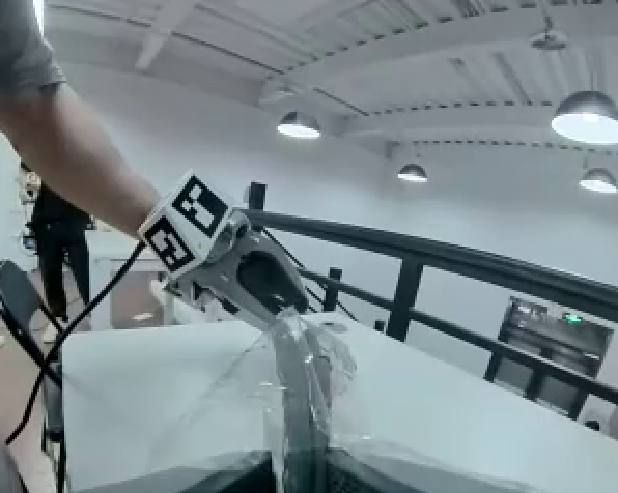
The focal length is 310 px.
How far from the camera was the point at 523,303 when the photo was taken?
4991 millimetres

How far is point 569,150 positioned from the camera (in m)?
4.33

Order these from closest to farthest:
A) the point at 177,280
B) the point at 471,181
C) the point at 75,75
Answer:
the point at 177,280, the point at 75,75, the point at 471,181

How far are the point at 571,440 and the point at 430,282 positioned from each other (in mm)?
5797

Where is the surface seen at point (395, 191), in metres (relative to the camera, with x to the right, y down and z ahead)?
(1.808, -1.181, 6.532)

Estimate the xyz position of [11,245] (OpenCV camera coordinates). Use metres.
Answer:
(-3.590, -0.152, 2.918)

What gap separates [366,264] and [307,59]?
3.43 m

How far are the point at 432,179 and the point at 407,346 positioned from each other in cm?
601.2

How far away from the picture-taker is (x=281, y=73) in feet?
14.36

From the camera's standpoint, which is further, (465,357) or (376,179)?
(376,179)

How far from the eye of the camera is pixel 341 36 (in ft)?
10.54

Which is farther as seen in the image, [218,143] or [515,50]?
[218,143]

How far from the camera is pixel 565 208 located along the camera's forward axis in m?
4.38

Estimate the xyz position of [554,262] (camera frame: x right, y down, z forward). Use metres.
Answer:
(4.057, 0.129, 4.433)

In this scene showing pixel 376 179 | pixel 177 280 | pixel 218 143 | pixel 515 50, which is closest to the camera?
pixel 177 280

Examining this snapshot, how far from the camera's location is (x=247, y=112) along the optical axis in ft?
15.54

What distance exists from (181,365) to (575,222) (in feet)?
19.55

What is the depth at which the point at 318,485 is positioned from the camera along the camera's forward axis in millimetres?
87

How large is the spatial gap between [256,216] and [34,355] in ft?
4.06

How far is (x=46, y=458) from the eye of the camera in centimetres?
85.7

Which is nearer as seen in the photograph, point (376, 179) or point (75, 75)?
point (75, 75)

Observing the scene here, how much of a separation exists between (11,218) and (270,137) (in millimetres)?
3842

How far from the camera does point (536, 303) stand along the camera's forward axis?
4.84 meters
